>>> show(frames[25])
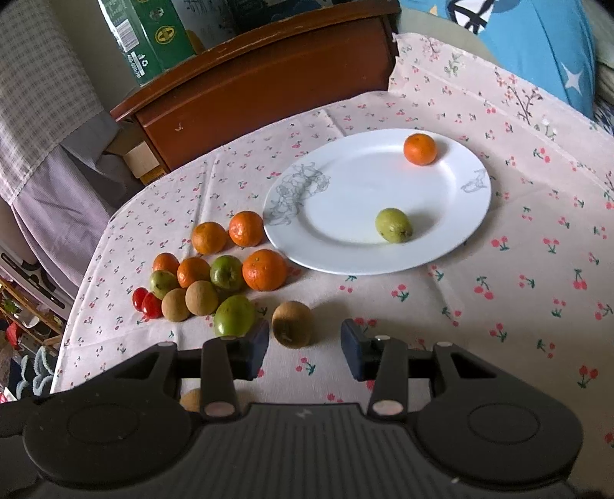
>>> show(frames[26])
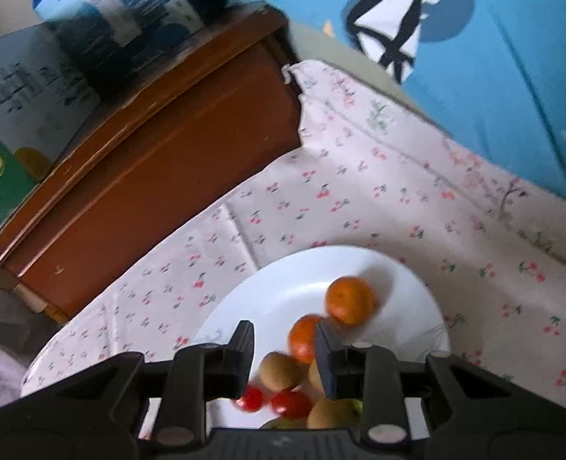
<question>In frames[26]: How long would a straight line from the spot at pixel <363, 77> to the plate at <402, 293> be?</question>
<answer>Around 6.1 inches.</answer>
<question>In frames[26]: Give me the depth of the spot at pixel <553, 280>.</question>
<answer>Around 6.2 inches.</answer>
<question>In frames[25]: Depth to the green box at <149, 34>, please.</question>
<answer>Around 11.2 inches.</answer>
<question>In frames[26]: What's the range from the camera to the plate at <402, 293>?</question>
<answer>Around 8.9 inches.</answer>
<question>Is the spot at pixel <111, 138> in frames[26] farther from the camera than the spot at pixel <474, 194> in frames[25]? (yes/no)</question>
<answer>Yes.</answer>
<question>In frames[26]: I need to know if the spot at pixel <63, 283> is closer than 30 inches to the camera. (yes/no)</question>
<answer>Yes.</answer>
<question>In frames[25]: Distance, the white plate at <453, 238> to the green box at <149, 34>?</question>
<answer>Around 18.8 inches.</answer>
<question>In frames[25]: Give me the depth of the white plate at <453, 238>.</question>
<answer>Around 6.9 inches.</answer>
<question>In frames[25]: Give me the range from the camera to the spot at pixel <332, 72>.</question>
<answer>Around 15.1 inches.</answer>
